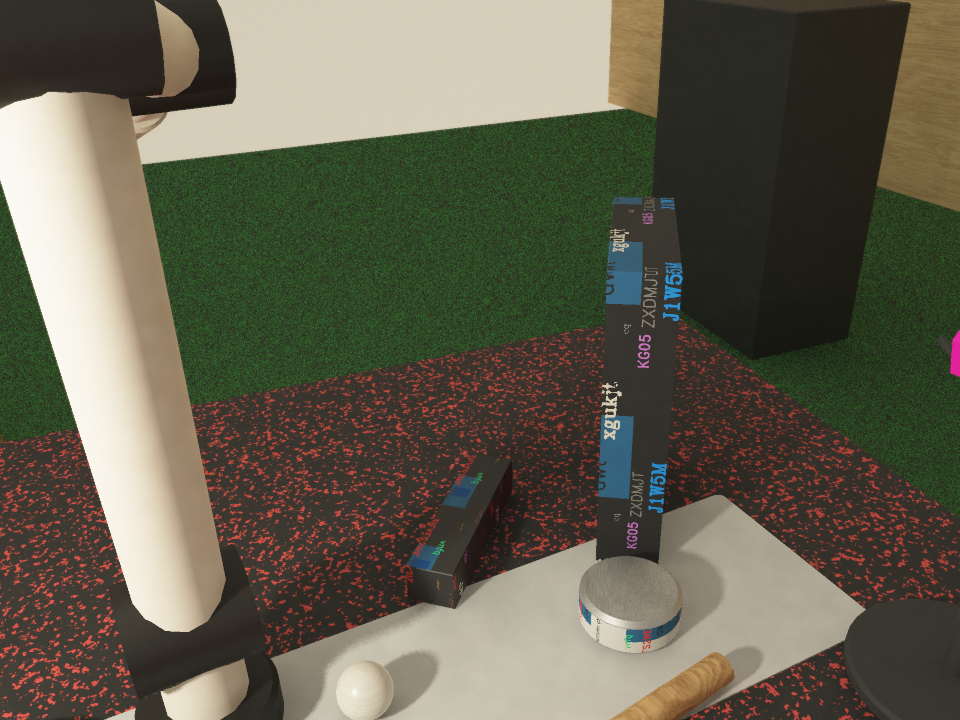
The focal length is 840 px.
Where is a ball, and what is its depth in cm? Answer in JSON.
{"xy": [364, 690], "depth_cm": 61.4}
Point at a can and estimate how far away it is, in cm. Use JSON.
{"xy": [630, 604], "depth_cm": 68.4}
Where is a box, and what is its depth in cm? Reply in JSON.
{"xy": [637, 375], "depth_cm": 68.5}
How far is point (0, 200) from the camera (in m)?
4.05
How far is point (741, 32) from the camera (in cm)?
214.6
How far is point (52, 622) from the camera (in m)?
0.74
